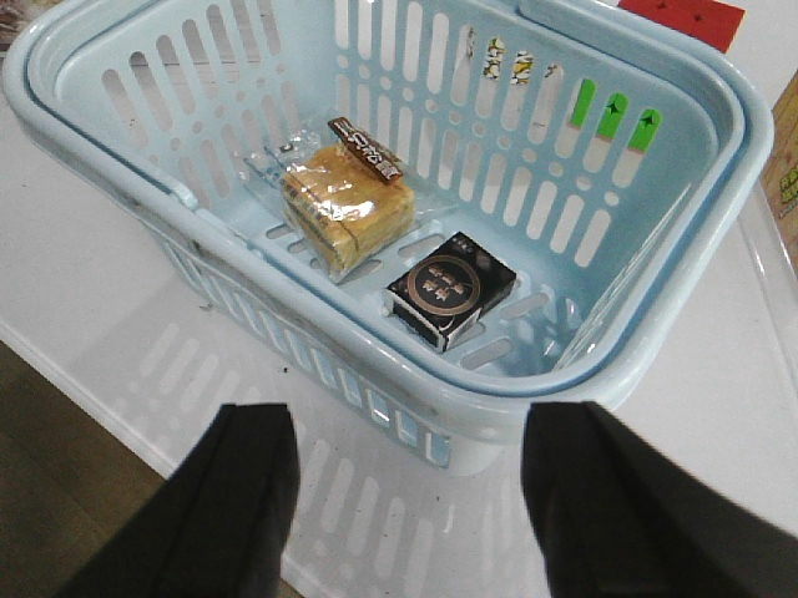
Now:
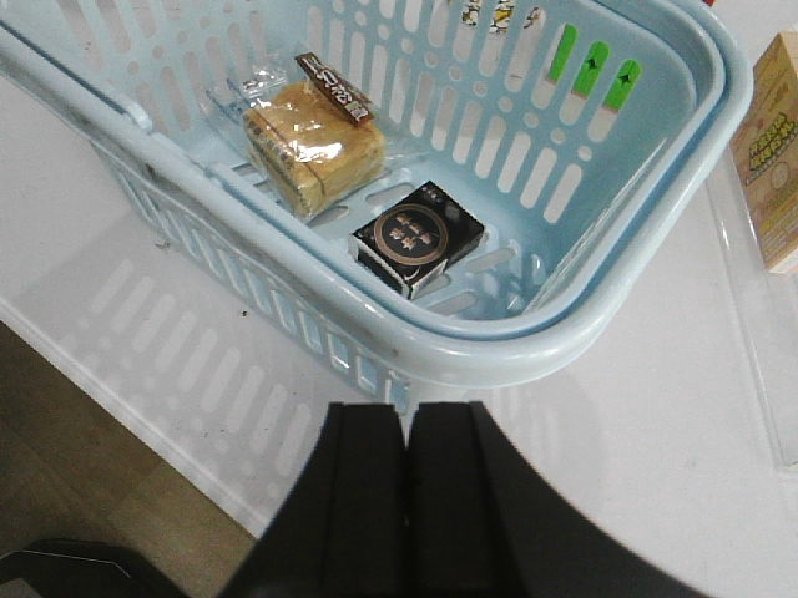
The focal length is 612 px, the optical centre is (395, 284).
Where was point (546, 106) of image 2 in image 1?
[570, 155]
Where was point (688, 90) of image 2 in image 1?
[709, 136]
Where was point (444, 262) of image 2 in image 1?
[478, 311]
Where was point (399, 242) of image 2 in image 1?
[432, 293]
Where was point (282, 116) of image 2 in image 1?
[316, 178]
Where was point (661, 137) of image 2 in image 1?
[686, 182]
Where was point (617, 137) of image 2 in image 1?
[643, 182]
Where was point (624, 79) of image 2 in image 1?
[647, 121]
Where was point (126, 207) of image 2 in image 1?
[171, 272]
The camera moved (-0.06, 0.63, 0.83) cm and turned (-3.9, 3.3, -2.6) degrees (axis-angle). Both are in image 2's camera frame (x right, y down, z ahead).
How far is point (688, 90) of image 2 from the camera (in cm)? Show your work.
Match in image 1: (709, 136)
Lens distortion: small
Corrected for the turn = (709, 136) rotated by (3.9, -3.3, 2.6) degrees = (678, 109)
Parallax in y = 109 − 90 = 19 px
Pixels from centre = 109 − 284 = -175 px
Depth = (focal length × move down − pixels from centre × move ahead) / parallax = (612 × 0.63 − (-175) × 0.83) / 19 = (385.56 − (-145.25)) / 19 = 530.81 / 19 = 27.9 cm
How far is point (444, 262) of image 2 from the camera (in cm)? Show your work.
Match in image 1: (478, 311)
Lens distortion: small
Corrected for the turn = (478, 311) rotated by (3.9, -3.3, 2.6) degrees = (442, 272)
Parallax in y = 272 − 262 = 10 px
Pixels from centre = 272 − 284 = -12 px
Depth = (focal length × move down − pixels from centre × move ahead) / parallax = (612 × 0.63 − (-12) × 0.83) / 10 = (385.56 − (-9.96)) / 10 = 395.52 / 10 = 39.6 cm
